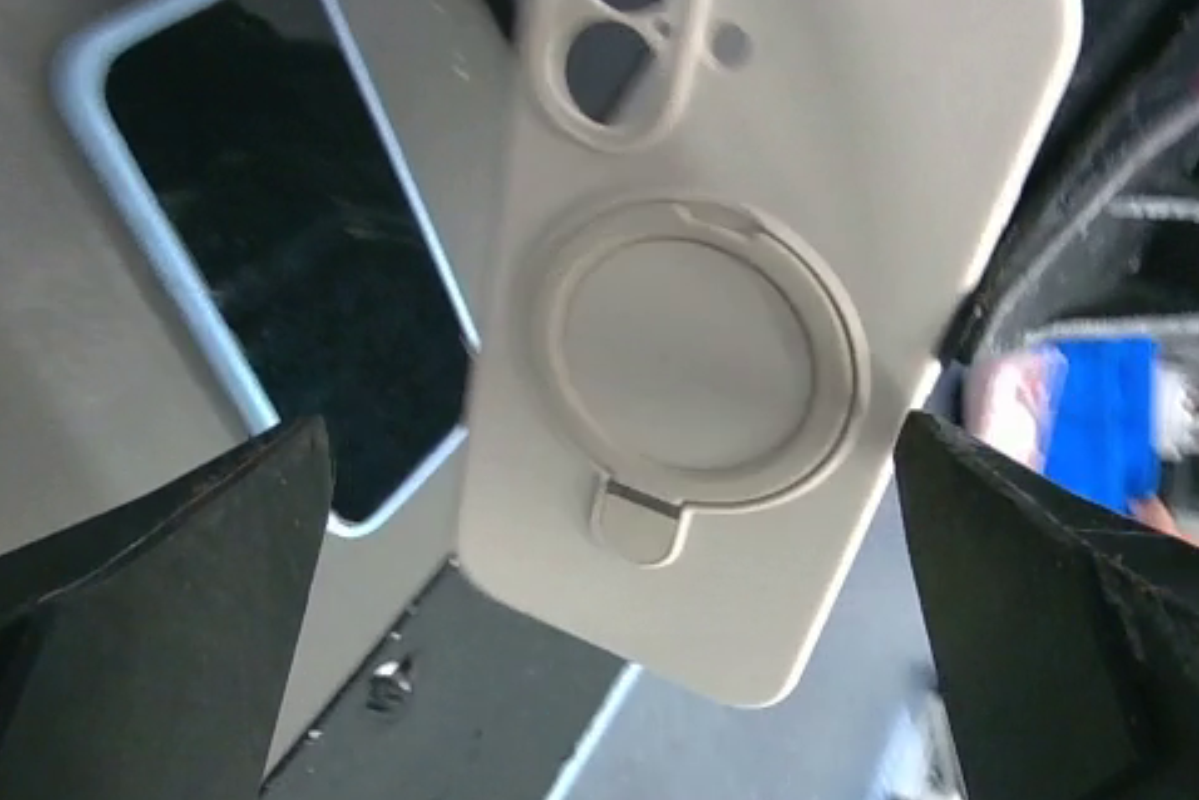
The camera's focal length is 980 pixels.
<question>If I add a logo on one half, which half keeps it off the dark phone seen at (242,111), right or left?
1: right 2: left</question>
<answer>1: right</answer>
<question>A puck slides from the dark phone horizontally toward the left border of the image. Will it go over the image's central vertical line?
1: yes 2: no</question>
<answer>2: no</answer>
